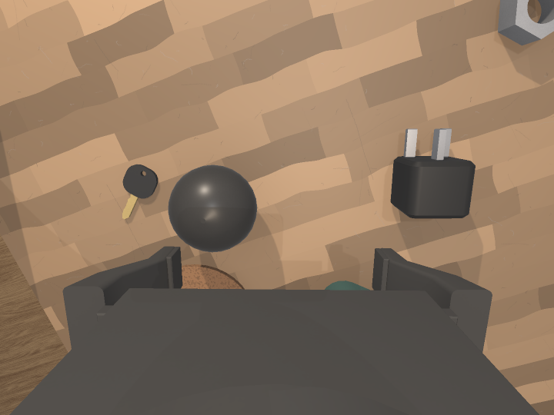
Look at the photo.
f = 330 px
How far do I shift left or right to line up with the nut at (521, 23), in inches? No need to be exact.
That's 6 inches right.
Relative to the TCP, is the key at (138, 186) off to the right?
No
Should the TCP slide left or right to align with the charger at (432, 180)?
I'm going with right.
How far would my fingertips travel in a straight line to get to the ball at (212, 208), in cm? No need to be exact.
It measures 5 centimetres.
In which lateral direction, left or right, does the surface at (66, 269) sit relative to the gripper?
left
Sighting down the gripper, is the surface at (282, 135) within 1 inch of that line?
No
